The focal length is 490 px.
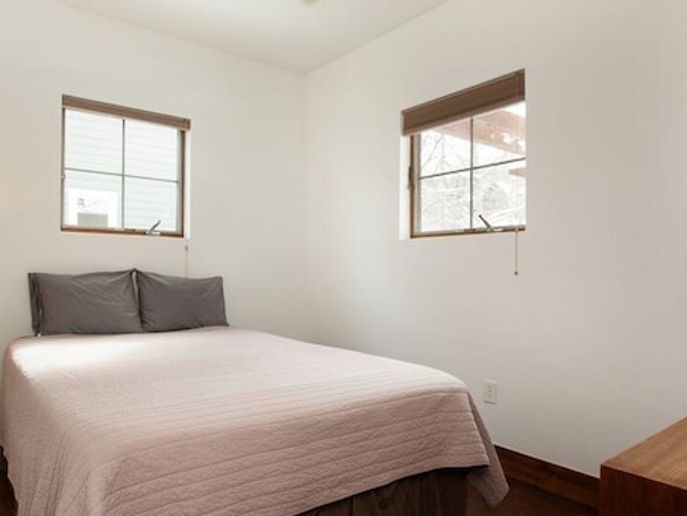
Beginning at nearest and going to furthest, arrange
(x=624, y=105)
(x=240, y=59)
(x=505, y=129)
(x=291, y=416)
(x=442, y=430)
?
(x=291, y=416)
(x=442, y=430)
(x=624, y=105)
(x=505, y=129)
(x=240, y=59)

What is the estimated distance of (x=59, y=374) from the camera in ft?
5.49

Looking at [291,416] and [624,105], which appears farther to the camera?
[624,105]

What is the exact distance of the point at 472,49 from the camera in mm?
2811

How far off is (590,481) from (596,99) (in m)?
1.68

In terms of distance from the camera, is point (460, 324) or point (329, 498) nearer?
point (329, 498)

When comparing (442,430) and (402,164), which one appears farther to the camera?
(402,164)

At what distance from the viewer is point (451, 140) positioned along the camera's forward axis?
3.01 m

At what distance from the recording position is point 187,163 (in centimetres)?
334

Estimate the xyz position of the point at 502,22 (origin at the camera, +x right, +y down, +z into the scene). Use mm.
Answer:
(817, -1230, 2680)

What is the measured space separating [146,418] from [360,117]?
2.72 metres

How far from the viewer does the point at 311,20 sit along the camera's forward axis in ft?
10.3

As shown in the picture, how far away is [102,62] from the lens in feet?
9.68

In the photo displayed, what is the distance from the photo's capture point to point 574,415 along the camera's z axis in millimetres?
2347

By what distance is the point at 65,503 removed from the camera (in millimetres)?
1021

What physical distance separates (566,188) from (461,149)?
2.34ft

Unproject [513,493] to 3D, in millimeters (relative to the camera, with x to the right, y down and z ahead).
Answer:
(775, 1093, 2344)

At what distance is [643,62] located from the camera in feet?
7.14

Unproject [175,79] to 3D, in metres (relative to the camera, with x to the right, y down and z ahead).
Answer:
(-1.16, -1.23, 3.28)

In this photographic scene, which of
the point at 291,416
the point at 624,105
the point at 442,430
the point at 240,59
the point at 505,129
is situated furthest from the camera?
the point at 240,59

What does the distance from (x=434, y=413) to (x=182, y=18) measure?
279 centimetres

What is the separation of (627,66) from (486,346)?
143 cm

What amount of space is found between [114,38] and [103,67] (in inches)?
8.3
